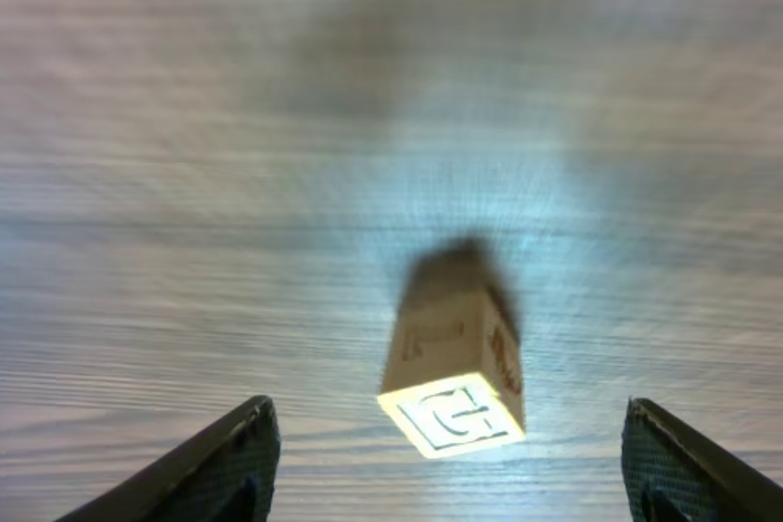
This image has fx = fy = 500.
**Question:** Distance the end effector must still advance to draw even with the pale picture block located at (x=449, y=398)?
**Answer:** 25 mm forward.

